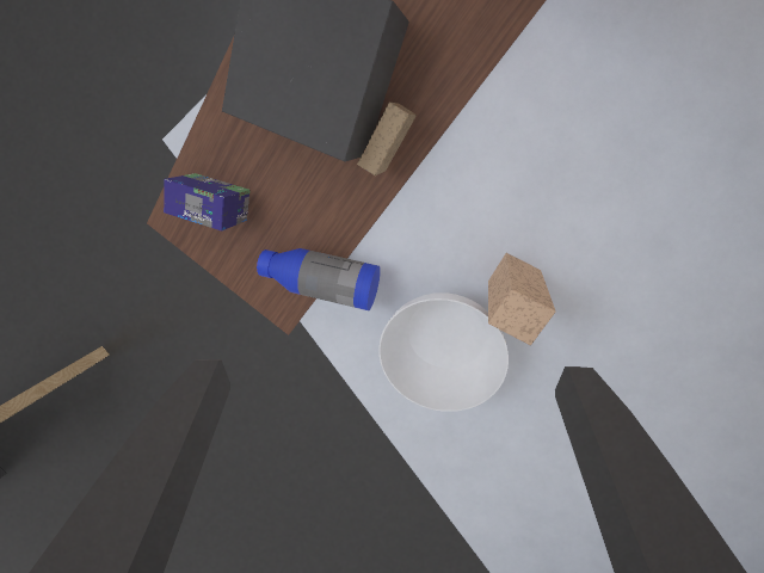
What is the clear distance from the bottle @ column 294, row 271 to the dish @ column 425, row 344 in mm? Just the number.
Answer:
25
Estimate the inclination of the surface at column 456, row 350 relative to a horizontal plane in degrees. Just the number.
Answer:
0
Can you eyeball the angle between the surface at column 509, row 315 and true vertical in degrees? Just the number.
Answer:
90
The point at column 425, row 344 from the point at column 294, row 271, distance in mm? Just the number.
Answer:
171
